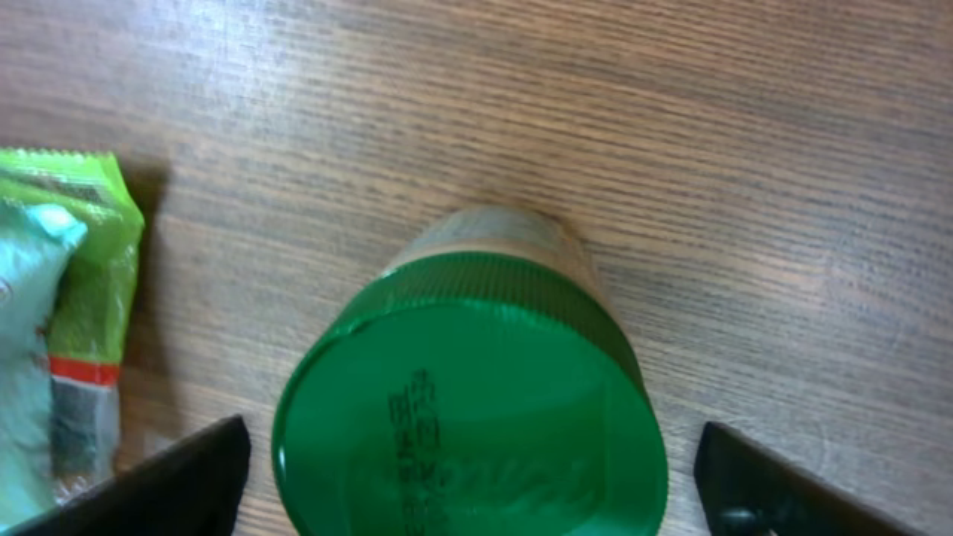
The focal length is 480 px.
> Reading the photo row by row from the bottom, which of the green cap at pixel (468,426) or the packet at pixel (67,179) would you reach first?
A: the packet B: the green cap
B
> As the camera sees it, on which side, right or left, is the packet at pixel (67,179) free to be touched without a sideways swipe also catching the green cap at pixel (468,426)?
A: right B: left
B
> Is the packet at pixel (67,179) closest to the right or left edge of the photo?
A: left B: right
A
